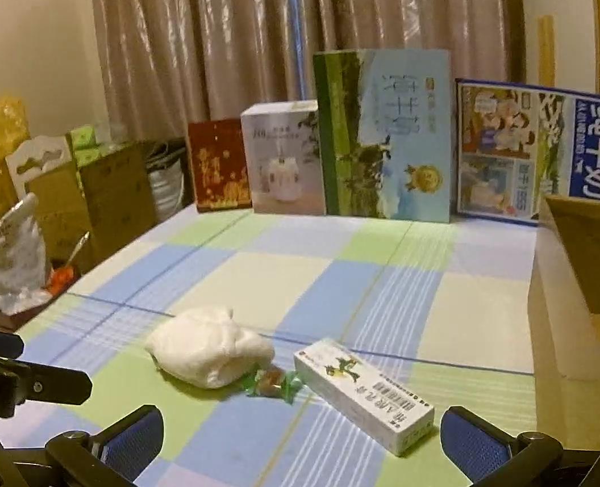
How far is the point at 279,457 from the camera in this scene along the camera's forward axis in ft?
0.91

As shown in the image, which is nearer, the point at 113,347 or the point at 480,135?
the point at 113,347

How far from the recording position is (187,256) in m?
0.62

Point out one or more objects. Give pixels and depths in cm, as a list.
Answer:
- open brown cardboard box [582,313]: 19.1 cm

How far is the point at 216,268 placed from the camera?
0.58m

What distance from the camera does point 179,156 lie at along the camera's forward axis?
5.583ft

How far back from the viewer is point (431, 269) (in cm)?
51.5

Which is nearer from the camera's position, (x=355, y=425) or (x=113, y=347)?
(x=355, y=425)

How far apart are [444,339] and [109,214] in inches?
47.59

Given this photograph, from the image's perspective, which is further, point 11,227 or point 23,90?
point 23,90

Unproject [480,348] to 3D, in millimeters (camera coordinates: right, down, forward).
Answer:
(171, 95, 369)

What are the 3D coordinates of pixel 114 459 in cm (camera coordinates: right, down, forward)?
(-4.4, 4.8, 8.3)

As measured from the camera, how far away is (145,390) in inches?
14.10

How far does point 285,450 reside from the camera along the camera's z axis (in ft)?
0.93

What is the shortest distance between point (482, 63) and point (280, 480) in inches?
58.53

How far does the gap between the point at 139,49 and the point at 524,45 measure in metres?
1.61

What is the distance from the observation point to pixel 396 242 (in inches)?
23.65

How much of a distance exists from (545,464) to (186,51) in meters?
1.84
